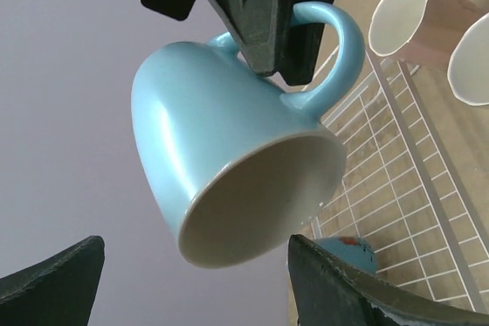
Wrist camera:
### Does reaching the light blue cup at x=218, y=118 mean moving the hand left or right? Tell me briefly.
Right for the light blue cup at x=218, y=118.

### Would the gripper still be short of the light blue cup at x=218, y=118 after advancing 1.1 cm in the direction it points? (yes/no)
Yes.

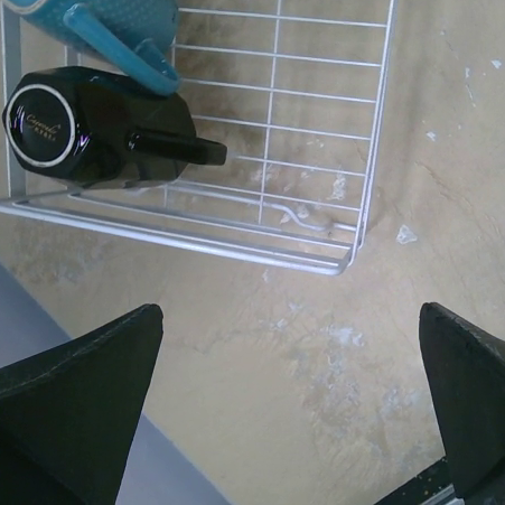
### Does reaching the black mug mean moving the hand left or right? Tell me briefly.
Left for the black mug.

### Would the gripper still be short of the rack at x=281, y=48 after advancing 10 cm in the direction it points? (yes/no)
Yes.

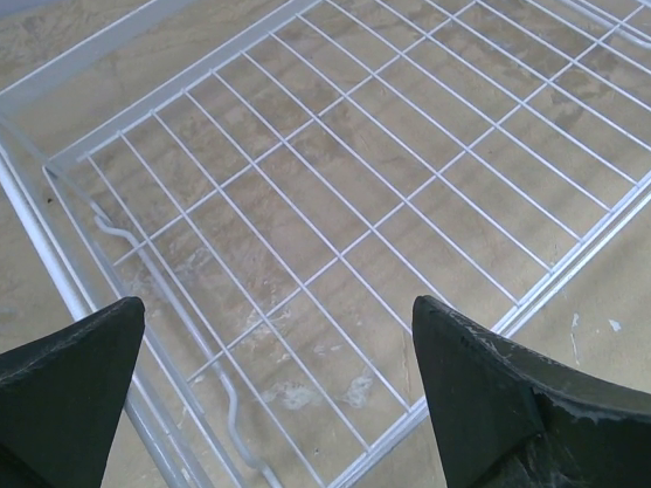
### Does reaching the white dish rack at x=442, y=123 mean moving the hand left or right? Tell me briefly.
Right for the white dish rack.

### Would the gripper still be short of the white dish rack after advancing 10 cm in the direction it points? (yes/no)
Yes.

